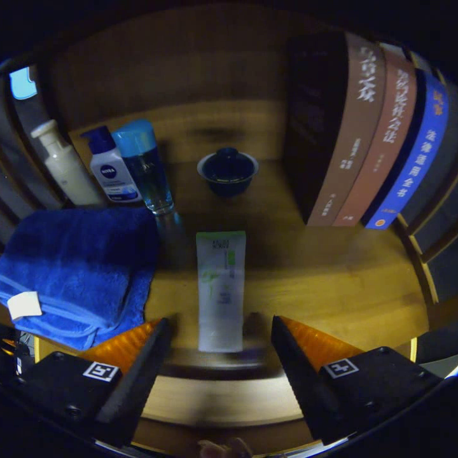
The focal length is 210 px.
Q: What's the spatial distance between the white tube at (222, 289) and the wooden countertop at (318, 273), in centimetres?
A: 10.5 centimetres
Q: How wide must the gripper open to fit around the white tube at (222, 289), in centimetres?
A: 4.5 centimetres
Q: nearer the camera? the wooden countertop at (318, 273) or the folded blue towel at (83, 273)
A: the folded blue towel
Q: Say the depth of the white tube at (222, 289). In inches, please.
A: 8.0 inches
